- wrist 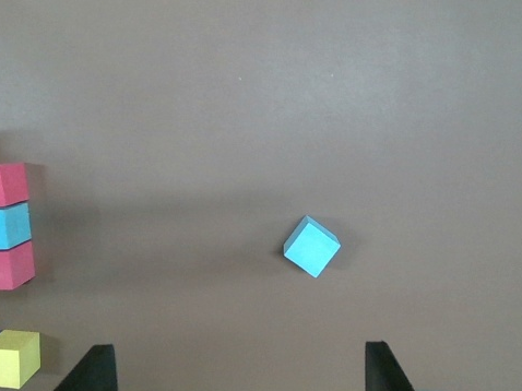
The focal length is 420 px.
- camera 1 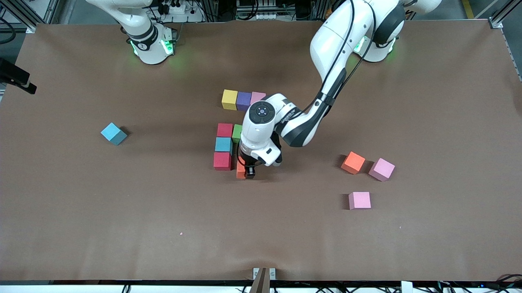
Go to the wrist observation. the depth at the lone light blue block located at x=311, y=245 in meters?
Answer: 0.607 m.
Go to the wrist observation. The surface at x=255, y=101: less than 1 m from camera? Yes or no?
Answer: Yes.
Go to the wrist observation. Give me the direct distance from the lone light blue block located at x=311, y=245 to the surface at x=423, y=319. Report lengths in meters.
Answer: 0.239 m.
